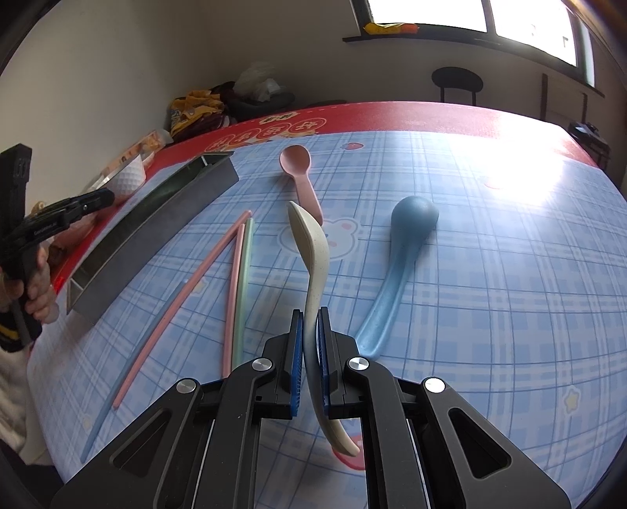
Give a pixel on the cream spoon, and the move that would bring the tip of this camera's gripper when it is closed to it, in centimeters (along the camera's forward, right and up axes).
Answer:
[314,251], offset (-0.4, 0.2, 4.1)

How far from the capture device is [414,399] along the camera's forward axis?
0.062 metres

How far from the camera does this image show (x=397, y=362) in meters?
0.114

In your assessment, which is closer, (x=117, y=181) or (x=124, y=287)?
(x=124, y=287)

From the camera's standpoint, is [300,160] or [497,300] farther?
[300,160]

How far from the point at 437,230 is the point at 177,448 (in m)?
0.194

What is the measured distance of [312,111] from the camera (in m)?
0.470

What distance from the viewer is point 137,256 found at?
0.732 feet

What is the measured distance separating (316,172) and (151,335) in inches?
9.34

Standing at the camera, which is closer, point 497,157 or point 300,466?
point 300,466

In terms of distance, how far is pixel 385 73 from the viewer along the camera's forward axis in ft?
2.805

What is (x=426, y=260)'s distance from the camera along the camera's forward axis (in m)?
0.151

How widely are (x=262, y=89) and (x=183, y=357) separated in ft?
3.718

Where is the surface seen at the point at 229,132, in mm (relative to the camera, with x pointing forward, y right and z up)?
(535, -203, 329)

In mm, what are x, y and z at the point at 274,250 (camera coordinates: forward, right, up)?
(194, -28, 8)

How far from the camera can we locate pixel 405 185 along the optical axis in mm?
211

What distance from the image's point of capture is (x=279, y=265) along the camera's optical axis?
18.2 cm

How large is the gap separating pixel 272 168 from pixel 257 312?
21.1cm
